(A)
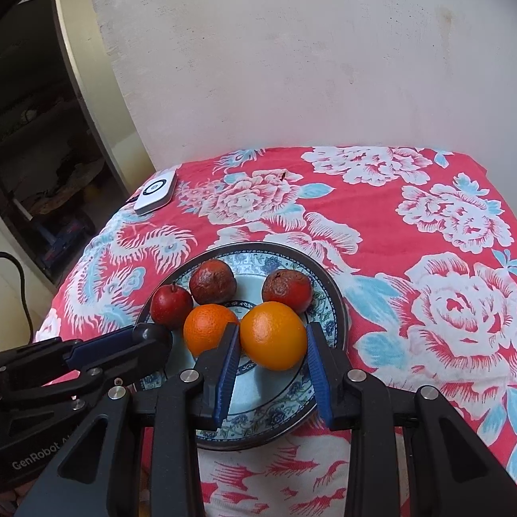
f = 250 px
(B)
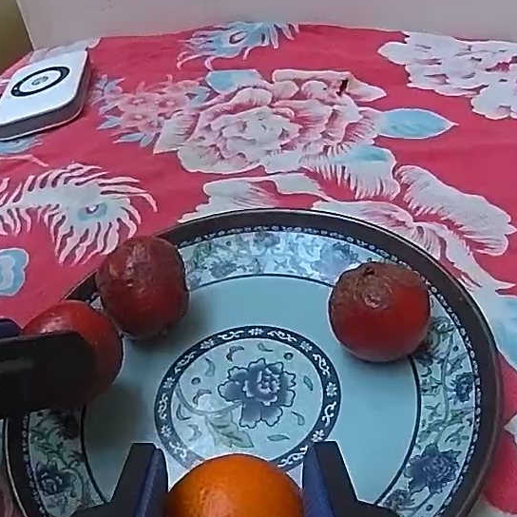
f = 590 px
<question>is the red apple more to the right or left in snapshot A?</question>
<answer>Left</answer>
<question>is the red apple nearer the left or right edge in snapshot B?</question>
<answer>Right</answer>
